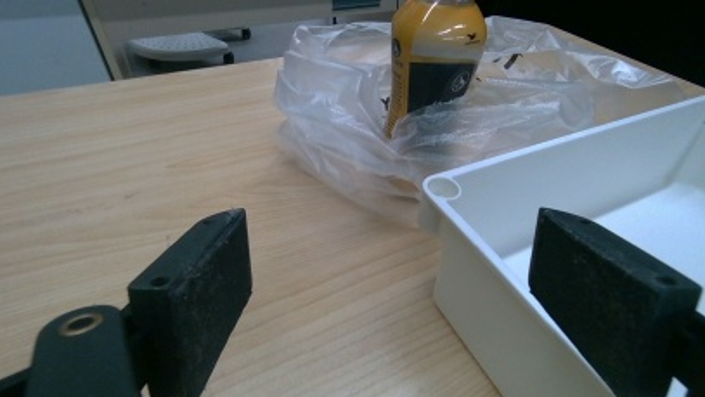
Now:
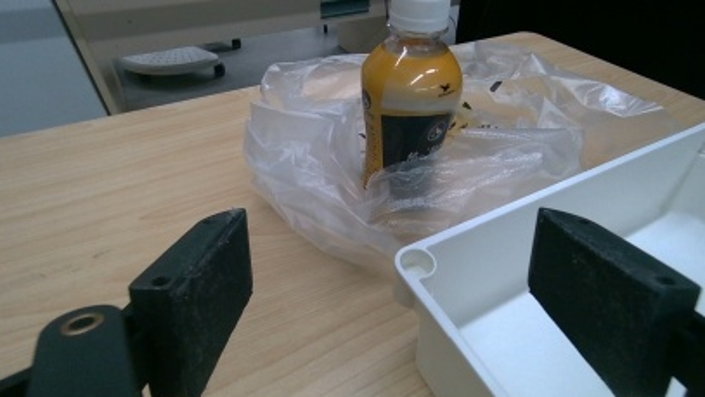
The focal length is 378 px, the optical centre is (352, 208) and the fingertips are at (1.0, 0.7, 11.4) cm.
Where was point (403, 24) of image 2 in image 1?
out of view
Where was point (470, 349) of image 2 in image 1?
[502, 262]
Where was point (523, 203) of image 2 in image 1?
[542, 147]
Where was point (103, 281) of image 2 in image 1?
[134, 218]
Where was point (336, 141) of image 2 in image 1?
[363, 92]
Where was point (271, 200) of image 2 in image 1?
[299, 145]
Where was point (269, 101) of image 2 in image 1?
[301, 52]
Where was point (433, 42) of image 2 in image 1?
out of view
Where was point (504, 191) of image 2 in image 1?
[524, 135]
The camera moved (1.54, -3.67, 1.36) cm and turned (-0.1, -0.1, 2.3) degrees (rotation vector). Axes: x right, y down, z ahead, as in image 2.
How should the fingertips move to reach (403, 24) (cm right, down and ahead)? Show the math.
In image 1: out of view, so can't triangulate
Depth by eye ≈ 18.7 cm
Right of the camera = (x − centre x) × depth / focal length = (403 − 352) × 18.7 / 378 = 2.5 cm
Down from the camera = (y − centre y) × depth / focal length = (24 − 208) × 18.7 / 378 = -9.1 cm
From the fingertips = (right, down, depth) − fingertips = (2.5, -9.1, 18.7) − (1.0, 0.7, 11.4) = (1.5, -9.8, 7.3) cm
If I closed now, would that point be between the fingertips? no
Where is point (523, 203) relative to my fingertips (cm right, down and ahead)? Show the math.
In image 1: (542, 147)
Lens distortion: small
With the camera's turn undone = (542, 147) rotated by (0.1, 0.1, -2.3) degrees = (540, 139)
Shift in y = 139 − 203 = -64 px
Pixels from centre = 139 − 208 = -69 px
Depth = (focal length × move down − pixels from centre × move ahead) / shift = (378 × (-3.67) − (-69) × 1.36) / (-64) = (-1387.26 − (-93.84)) / (-64) = -1293.42 / (-64) = 20.2 cm
Right of the camera = (x − centre x) × depth / focal length = (523 − 352) × 20.2 / 378 = 9.1 cm
Down from the camera = (y − centre y) × depth / focal length = (203 − 208) × 20.2 / 378 = -0.3 cm
From the fingertips = (right, down, depth) − fingertips = (9.1, -0.3, 20.2) − (1.0, 0.7, 11.4) = (8.1, -1.0, 8.8) cm
If I closed now, would that point be between the fingertips? no
